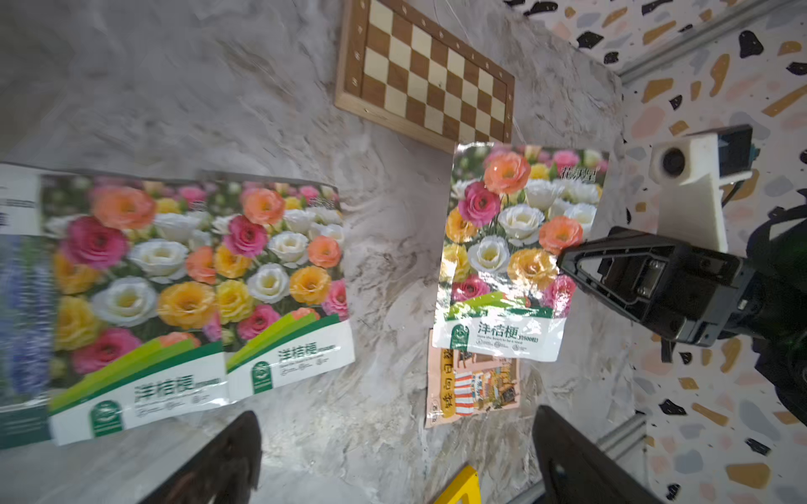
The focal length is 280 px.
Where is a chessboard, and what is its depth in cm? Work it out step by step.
Location: (416, 81)
Opposite edges: (402, 133), (445, 30)
Apparent span = √((445 − 402)² + (133 − 30)²) = 112 px
Actual span ≈ 12.5 cm
Distance = focal length × actual span / apparent span = 280 × 12.5 / 112 = 31.2 cm
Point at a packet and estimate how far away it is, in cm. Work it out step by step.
Location: (525, 193)
Opposite edges: (506, 357), (532, 145)
Apparent span = √((532 − 506)² + (357 − 145)²) = 214 px
Actual span ≈ 16.5 cm
Distance = focal length × actual span / apparent span = 280 × 16.5 / 214 = 21.6 cm
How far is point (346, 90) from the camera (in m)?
0.266
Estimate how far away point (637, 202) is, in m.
0.645
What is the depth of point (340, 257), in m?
0.289
